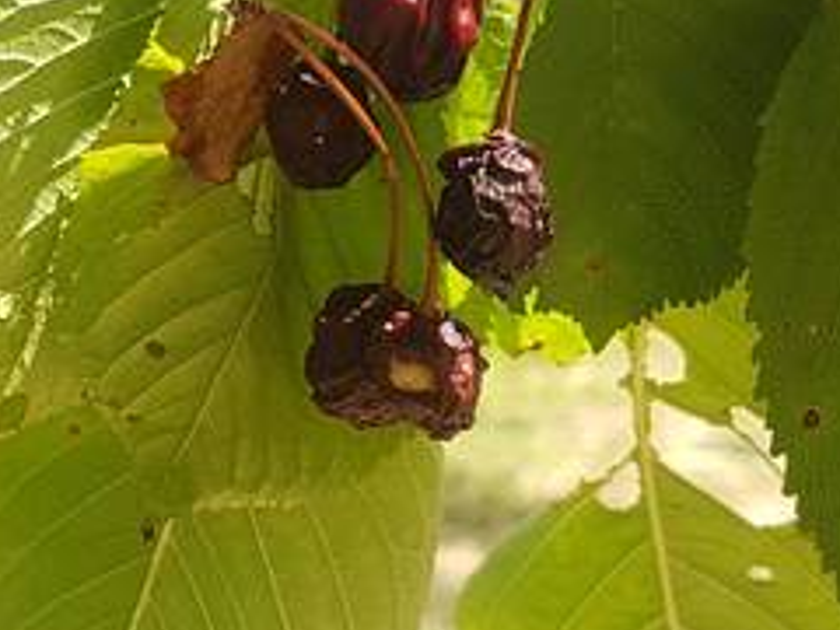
> how far away is the dark red cherry near <393, 362> from the camera in this shot
[A] 14 cm
[B] 25 cm
[C] 5 cm
[D] 8 cm
B
